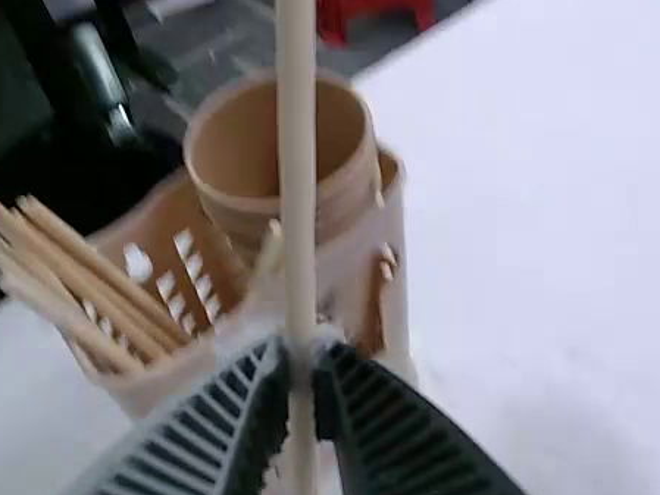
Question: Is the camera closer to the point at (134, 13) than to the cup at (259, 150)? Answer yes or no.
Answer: no

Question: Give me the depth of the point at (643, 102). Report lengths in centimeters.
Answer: 50.7 cm

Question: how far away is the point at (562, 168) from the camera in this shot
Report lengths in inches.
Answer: 18.7 in

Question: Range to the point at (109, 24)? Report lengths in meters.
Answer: 1.875 m

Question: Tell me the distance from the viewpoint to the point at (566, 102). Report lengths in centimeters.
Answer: 51.9 cm

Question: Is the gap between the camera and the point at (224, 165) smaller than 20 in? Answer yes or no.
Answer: yes

